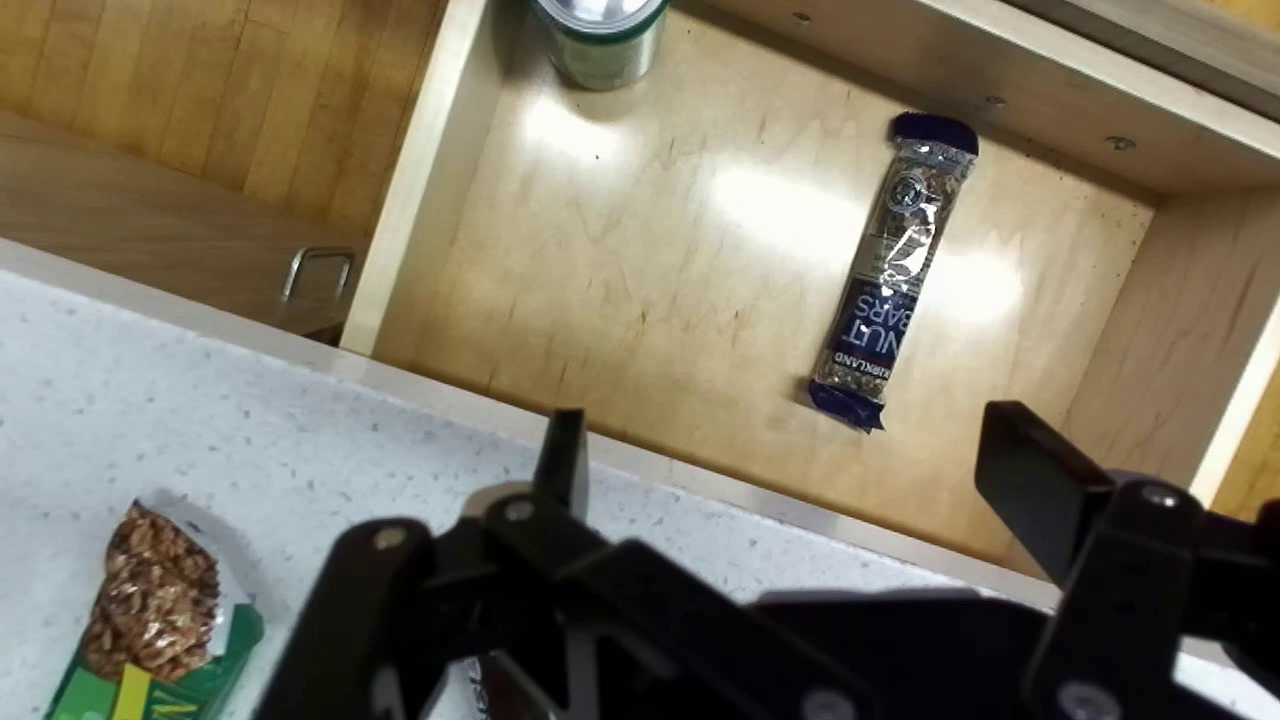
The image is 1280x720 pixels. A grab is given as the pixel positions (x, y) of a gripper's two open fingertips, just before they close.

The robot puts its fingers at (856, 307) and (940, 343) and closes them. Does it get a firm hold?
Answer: No

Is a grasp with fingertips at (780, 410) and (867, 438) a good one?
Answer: No

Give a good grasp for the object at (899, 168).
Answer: [[835, 255], [932, 289]]

